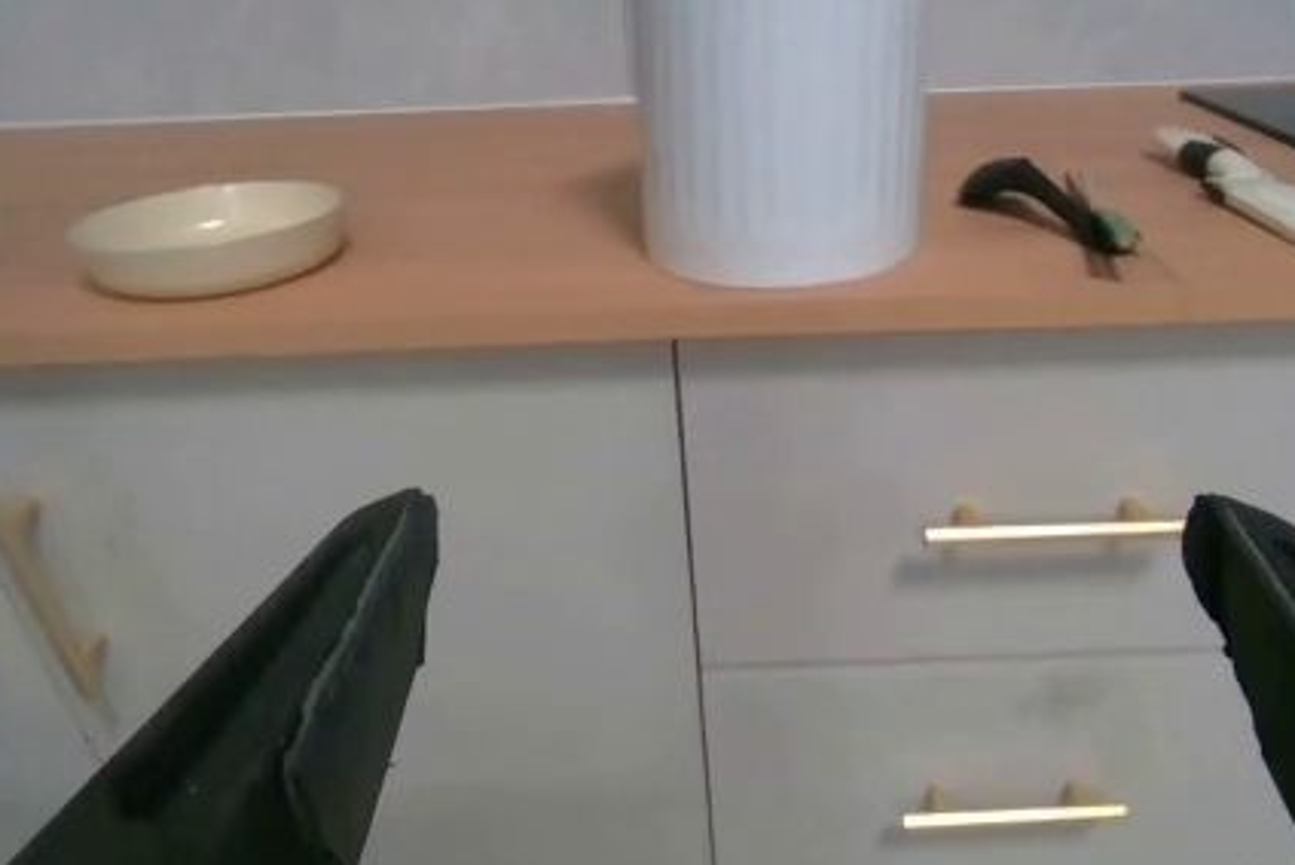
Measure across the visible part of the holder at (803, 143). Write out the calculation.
Actual span ≈ 13.1 cm
Endpoints: (645, 143), (923, 143)
Span in pixels = 923 - 645 = 278 px
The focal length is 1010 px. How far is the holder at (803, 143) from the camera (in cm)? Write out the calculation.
Depth = focal length * actual span / span in pixels = 1010 * 13.1 / 278 = 47.6 cm
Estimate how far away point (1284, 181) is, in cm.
57.8
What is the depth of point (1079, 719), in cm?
64.1
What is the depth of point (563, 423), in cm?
50.8
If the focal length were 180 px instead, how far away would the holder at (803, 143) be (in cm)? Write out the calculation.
Depth = focal length * actual span / span in pixels = 180 * 13.1 / 278 = 8.5 cm
